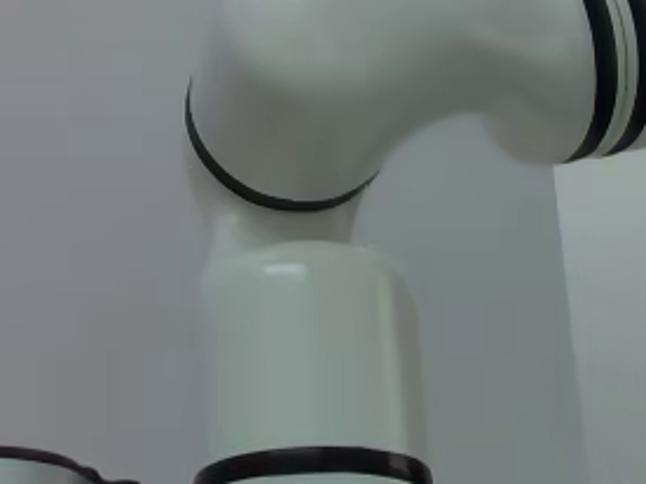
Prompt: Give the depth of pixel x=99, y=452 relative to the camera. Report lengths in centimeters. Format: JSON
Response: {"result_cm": 90.9}

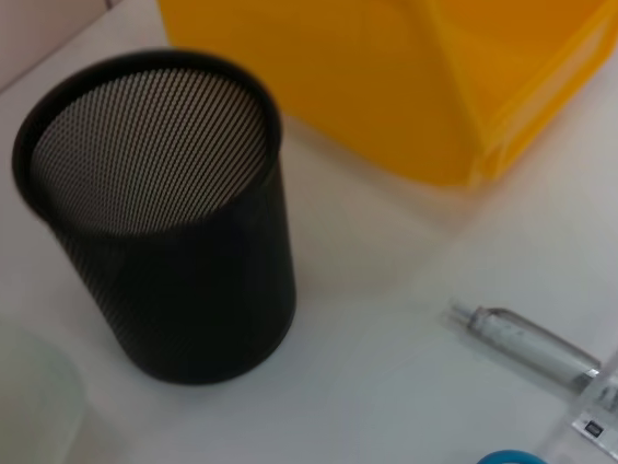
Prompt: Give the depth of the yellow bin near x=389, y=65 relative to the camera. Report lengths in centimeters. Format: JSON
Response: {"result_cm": 26.3}

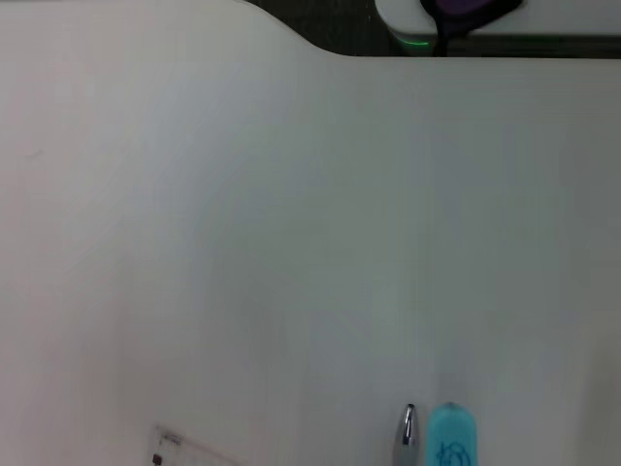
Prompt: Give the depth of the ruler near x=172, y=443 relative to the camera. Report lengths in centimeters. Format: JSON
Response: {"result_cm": 30.8}

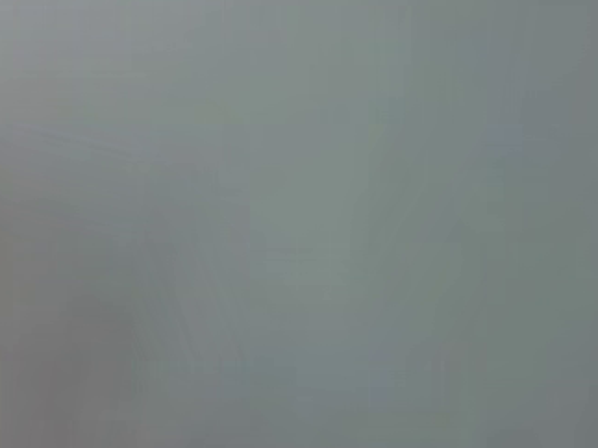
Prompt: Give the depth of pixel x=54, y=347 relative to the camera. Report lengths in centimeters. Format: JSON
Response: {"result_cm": 23.0}

